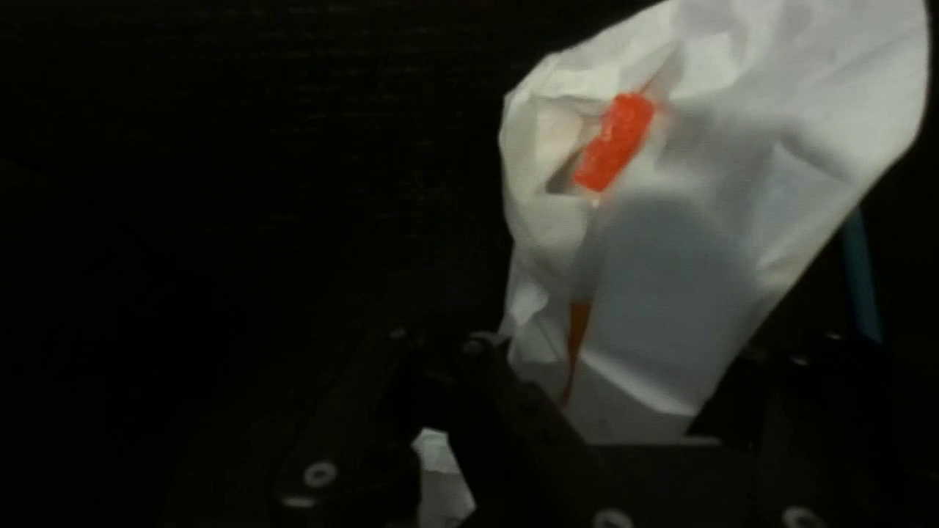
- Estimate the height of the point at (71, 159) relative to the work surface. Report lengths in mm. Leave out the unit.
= 0
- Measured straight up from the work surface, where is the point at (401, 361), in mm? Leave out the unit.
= 88
